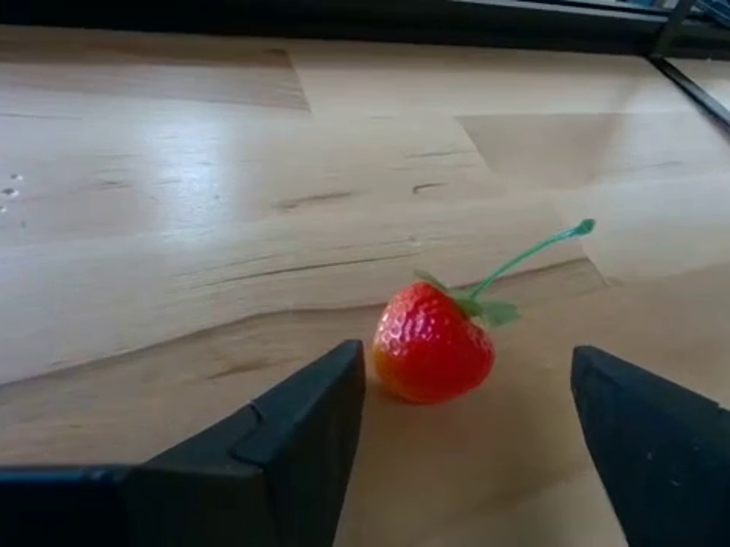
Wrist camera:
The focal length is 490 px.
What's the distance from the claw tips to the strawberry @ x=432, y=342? My estimate: 0.015 metres.
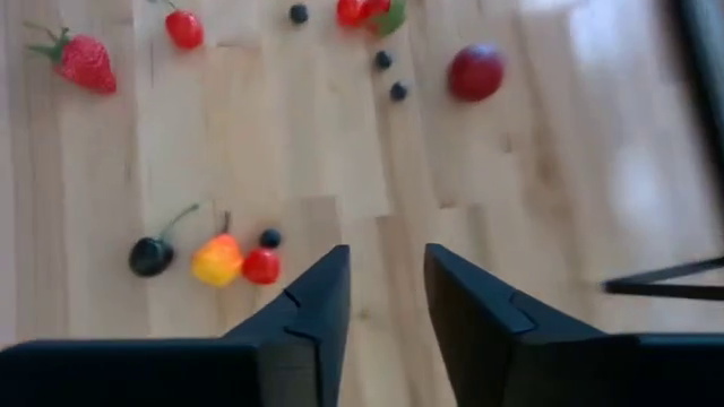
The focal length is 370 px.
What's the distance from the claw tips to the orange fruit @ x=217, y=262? My estimate: 0.157 metres.
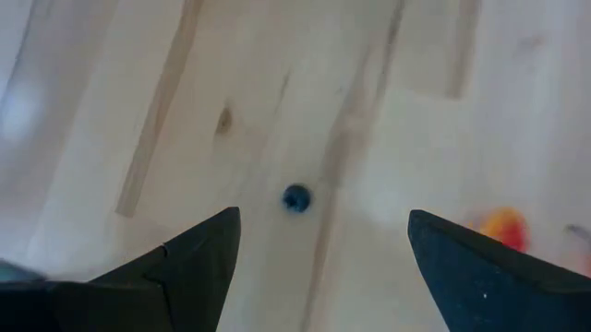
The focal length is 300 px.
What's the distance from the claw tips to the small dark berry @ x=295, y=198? My estimate: 0.052 metres.
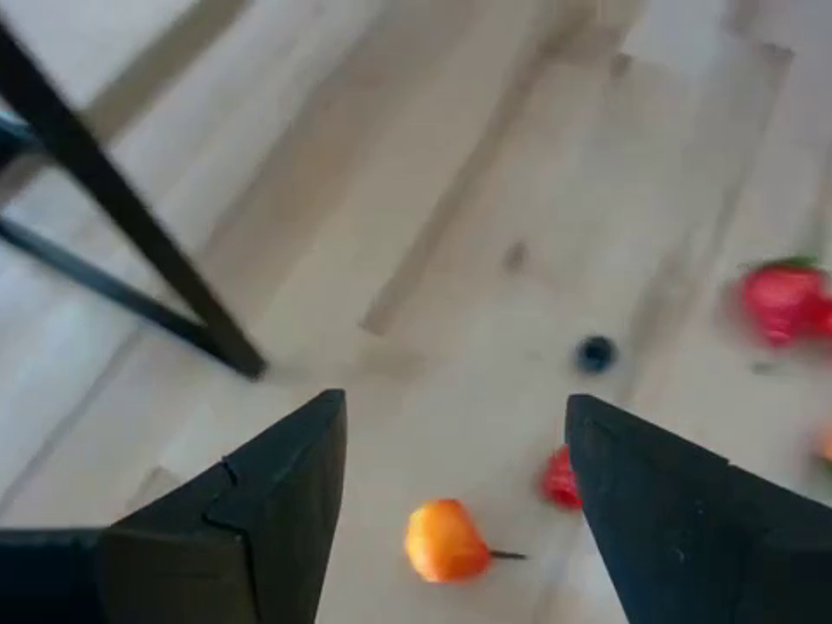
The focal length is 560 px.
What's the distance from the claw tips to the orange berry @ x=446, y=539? My estimate: 0.109 metres.
